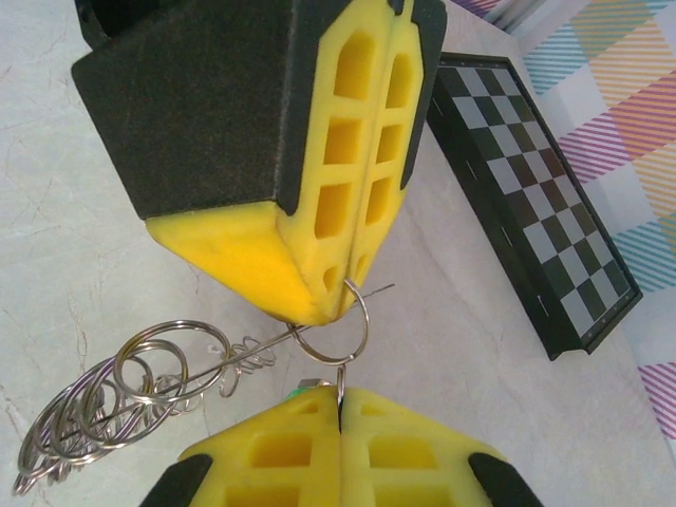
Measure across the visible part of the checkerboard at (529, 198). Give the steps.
Actual span ≈ 34.9 cm
Endpoints: (454, 55), (601, 335)
Span in pixels = √((601 − 454)² + (335 − 55)²) = 316 px
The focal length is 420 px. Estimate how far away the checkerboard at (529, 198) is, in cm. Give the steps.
Depth = focal length × actual span ÷ span in pixels = 420 × 34.9 ÷ 316 = 46.4 cm
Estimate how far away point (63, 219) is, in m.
0.240
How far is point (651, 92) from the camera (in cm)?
55.2
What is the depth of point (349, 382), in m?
0.299
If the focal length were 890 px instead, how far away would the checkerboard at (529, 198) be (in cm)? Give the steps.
Depth = focal length × actual span ÷ span in pixels = 890 × 34.9 ÷ 316 = 98.3 cm
